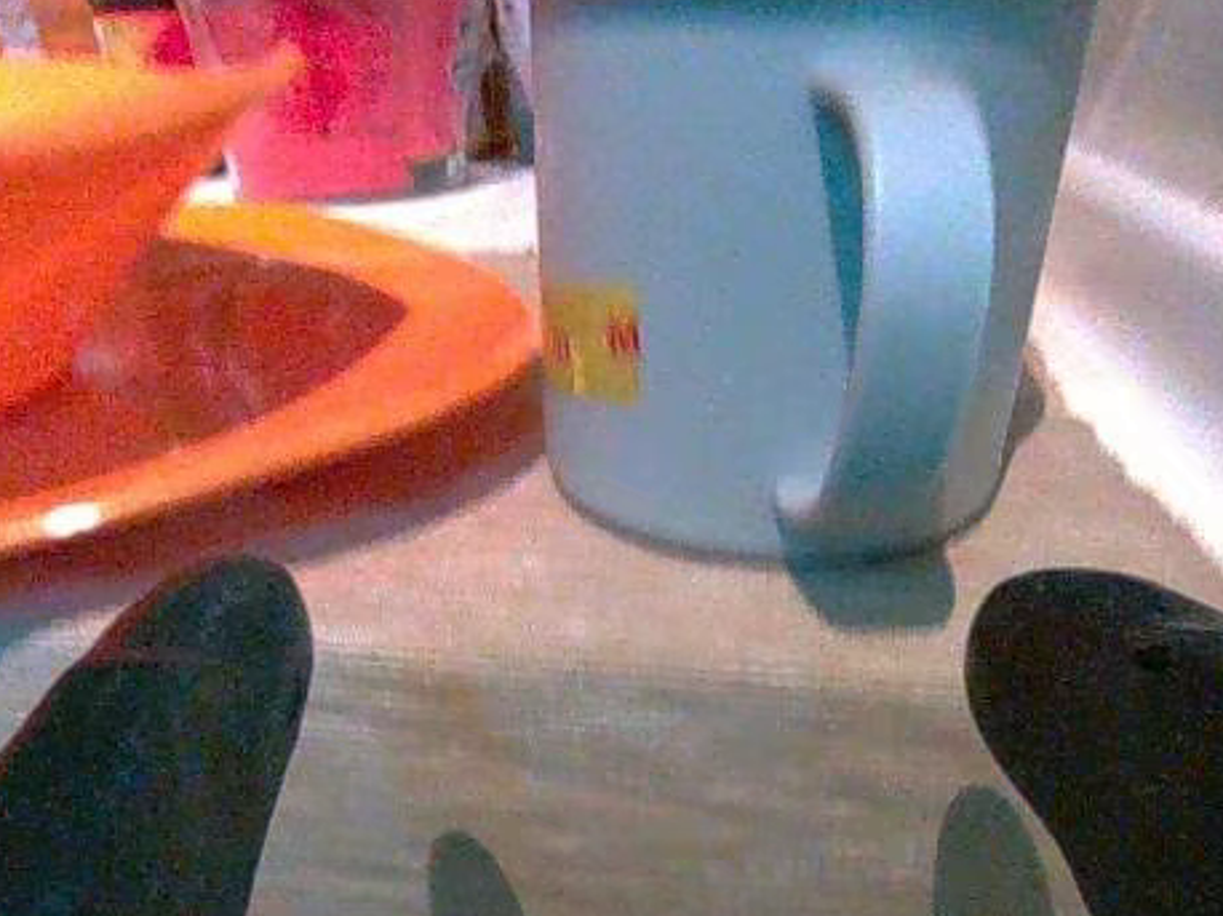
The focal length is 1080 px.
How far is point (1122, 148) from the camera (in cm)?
26.7
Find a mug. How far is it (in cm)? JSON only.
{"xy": [797, 166], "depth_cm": 12.7}
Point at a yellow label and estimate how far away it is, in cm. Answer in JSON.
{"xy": [591, 319], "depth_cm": 15.4}
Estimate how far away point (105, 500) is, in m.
0.139
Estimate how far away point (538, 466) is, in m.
0.188
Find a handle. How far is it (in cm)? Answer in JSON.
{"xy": [911, 121], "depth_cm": 11.3}
